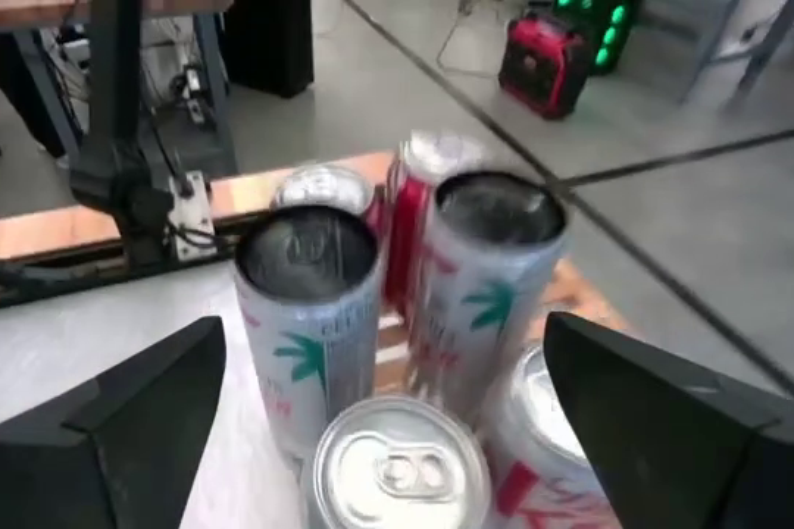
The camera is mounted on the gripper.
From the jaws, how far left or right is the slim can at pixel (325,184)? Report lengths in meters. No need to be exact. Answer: left: 0.02 m
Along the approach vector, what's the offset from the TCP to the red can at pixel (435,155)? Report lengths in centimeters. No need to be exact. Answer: 18 cm
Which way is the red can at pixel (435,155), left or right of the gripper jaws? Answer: right
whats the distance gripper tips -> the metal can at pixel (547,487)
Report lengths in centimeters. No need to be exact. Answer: 9 cm
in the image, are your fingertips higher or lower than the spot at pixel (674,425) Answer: higher
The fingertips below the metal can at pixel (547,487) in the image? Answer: no
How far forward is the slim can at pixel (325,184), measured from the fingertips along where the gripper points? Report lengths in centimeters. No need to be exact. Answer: 17 cm
